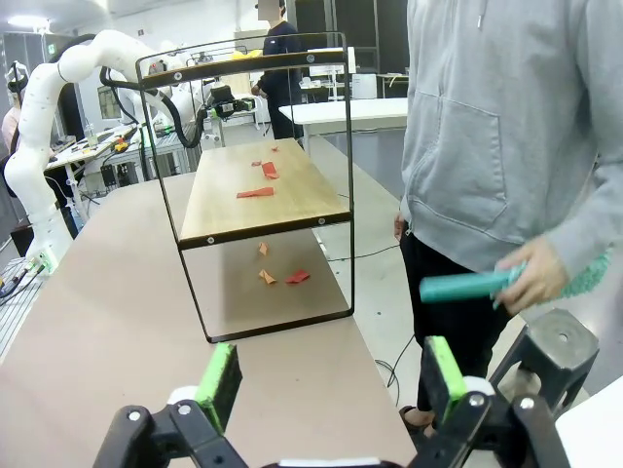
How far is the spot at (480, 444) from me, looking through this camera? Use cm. about 8.5 cm
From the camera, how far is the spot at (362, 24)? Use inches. about 164.4 in
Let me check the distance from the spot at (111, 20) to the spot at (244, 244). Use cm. about 548.1 cm
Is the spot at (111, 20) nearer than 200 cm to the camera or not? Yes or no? no
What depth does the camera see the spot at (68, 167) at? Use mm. about 2100 mm
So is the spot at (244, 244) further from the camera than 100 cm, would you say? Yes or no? no
